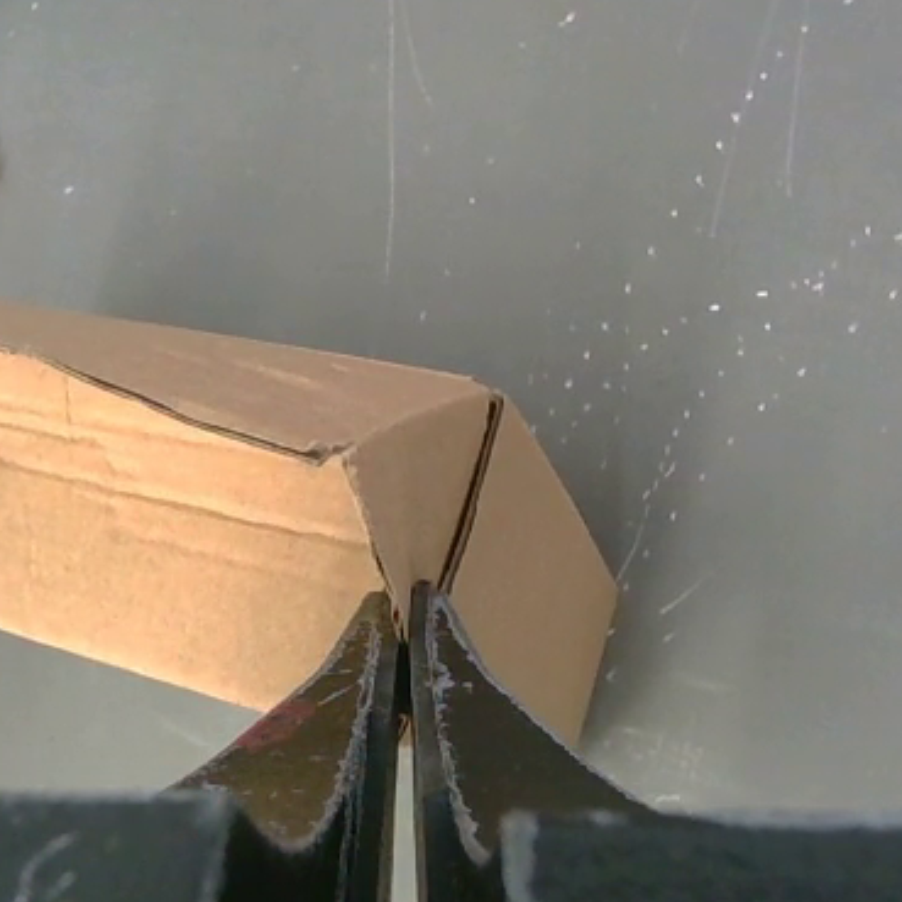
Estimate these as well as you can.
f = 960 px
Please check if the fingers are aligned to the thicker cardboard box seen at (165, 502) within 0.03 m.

no

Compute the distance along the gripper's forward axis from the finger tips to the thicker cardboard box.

0.024 m

